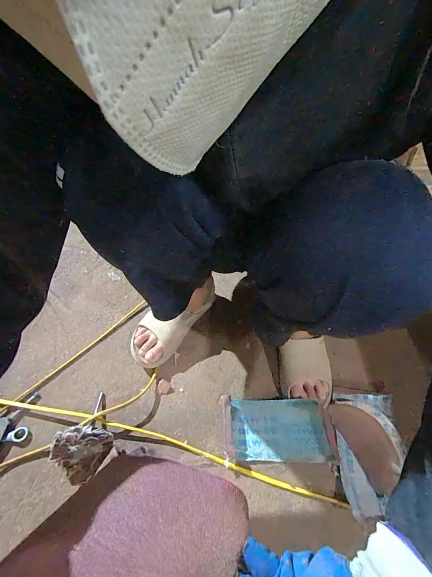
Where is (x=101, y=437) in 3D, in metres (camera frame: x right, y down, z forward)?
(-0.173, 0.226, 0.405)

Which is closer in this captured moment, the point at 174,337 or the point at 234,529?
the point at 234,529

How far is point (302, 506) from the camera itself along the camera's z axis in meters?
0.398

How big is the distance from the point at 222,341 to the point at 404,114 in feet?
1.521

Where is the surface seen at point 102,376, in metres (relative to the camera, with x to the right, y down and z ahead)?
(-0.217, 0.169, 0.514)

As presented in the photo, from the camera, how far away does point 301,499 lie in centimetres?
40.3

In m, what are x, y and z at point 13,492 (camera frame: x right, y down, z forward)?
(-0.304, 0.306, 0.401)

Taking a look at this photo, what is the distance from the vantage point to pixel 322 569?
6.91 inches

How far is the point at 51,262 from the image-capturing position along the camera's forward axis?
294 millimetres

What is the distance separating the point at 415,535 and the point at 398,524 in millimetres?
13

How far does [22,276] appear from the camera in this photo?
270 millimetres

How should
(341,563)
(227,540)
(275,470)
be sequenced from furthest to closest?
1. (275,470)
2. (227,540)
3. (341,563)

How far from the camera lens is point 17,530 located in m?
0.373

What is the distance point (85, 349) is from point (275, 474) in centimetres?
42.2

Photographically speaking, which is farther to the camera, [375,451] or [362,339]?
[362,339]

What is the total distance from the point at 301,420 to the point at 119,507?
0.324 metres

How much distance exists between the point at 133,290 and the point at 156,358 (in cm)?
21.0

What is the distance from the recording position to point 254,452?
0.437 m

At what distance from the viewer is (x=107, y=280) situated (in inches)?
26.62

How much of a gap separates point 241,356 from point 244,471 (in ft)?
0.639

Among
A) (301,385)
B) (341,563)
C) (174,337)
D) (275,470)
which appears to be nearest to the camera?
(341,563)

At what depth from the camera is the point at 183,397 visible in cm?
49.6
